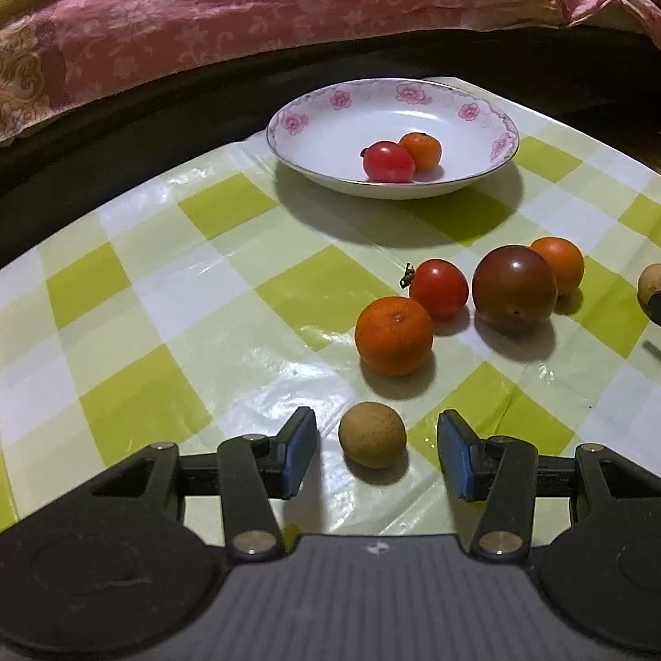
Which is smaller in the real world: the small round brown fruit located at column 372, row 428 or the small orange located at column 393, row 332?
The small round brown fruit.

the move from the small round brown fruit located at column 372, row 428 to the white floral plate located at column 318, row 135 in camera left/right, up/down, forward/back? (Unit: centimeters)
Left: 4.5 centimeters; up: 18.9 centimeters; forward: 16.5 centimeters.

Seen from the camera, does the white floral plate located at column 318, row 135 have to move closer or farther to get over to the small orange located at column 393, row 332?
Closer.

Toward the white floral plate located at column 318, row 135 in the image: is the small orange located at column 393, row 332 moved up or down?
Up.

